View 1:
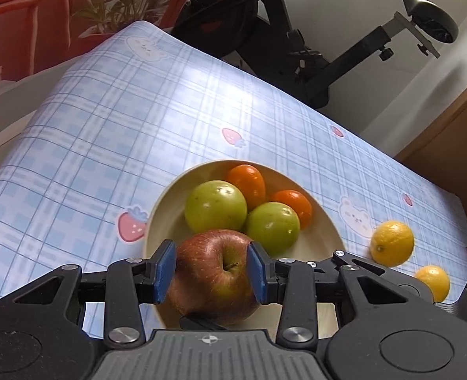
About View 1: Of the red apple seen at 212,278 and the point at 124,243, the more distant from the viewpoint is the point at 124,243.
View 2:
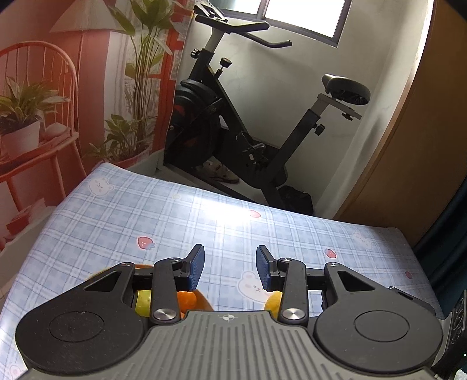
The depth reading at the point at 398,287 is 35.1 cm.
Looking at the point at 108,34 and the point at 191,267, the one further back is the point at 108,34.
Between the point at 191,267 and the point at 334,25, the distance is 143.0 cm.
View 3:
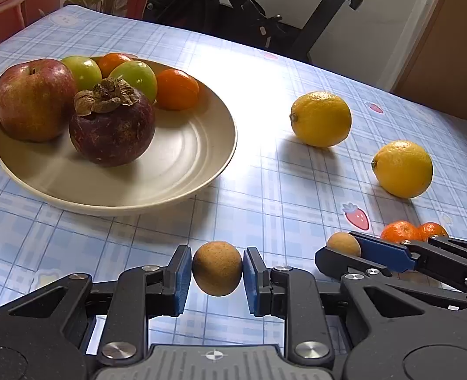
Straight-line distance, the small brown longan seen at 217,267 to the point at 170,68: 22.4 cm.
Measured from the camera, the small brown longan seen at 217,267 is 13.8 cm away.
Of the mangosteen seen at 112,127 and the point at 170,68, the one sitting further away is the point at 170,68.
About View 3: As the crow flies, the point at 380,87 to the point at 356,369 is 117.5 cm.
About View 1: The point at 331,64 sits 91.2 cm from the camera.
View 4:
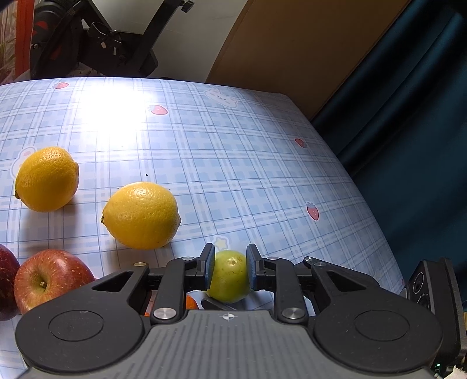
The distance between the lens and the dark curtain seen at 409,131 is 33.8 cm.
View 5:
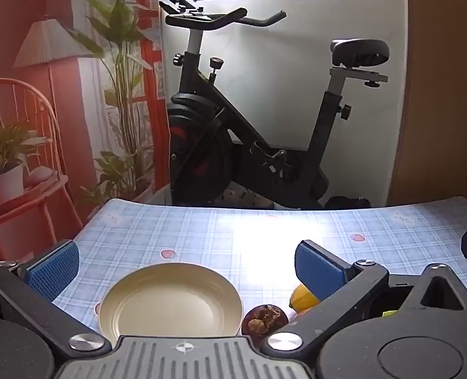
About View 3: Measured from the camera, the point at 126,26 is 42.1 cm away.
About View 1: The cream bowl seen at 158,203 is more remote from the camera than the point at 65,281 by 12.6 cm.
